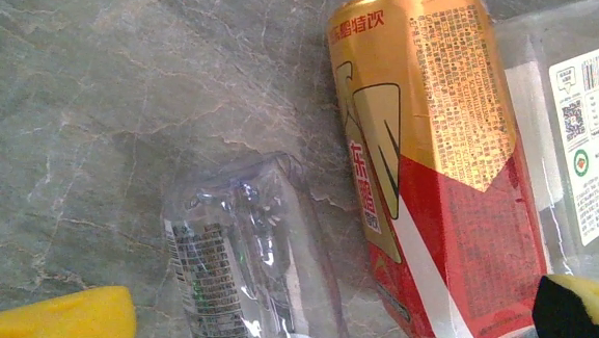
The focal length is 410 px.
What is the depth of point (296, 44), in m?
0.187
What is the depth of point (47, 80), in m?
0.151
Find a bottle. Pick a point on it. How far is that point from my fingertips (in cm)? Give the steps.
Where the fingertips would meet: pixel (332, 296), depth ≈ 9.4 cm
Bottle: pixel (458, 256), depth ≈ 14.6 cm
Forward = object depth - fingertip depth = 14.6 - 9.4 = 5.2 cm
Right of the fingertips ≈ 4.6 cm
Down from the fingertips ≈ 0.5 cm
Total distance = √(forward² + right² + down²) = √(5.2² + 4.6² + 0.5²) = 7.0 cm
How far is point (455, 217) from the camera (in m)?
0.145
